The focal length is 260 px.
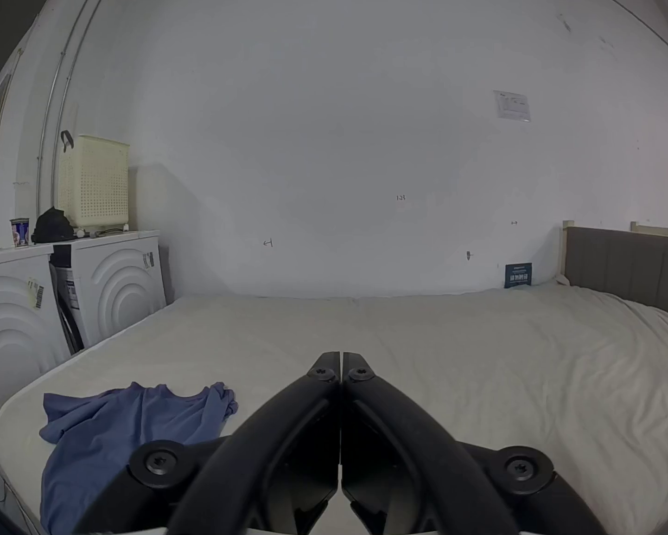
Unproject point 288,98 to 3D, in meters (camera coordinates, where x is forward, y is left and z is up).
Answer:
(1.102, 0.233, 0.822)

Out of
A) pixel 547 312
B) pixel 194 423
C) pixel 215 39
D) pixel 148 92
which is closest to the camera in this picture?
pixel 194 423

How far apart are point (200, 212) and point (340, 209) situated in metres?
0.737

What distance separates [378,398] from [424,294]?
1.229 m

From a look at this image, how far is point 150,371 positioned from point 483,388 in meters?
0.793

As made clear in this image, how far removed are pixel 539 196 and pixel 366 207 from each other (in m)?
0.942

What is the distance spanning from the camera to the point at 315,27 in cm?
99.9

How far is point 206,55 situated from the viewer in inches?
42.23

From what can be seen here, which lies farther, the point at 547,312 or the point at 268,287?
the point at 268,287

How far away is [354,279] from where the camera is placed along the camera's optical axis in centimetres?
124.3

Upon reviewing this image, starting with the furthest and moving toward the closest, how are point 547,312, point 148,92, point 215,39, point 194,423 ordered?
point 148,92 > point 215,39 > point 547,312 > point 194,423

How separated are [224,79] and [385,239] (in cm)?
121.8

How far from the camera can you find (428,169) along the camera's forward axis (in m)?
1.116

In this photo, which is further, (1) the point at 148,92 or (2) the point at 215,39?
(1) the point at 148,92

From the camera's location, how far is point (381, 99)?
106.7 centimetres

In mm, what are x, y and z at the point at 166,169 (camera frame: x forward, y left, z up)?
(1232, 957, 525)

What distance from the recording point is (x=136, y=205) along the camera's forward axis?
4.246 feet

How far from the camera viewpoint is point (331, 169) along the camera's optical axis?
3.795 ft

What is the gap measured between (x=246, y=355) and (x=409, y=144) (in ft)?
3.577

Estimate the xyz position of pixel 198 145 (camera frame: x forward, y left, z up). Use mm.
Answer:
(1188, 733, 629)

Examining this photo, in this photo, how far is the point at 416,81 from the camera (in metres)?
1.029

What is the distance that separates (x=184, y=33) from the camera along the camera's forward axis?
1042 mm

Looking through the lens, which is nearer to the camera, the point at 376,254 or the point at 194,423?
the point at 194,423
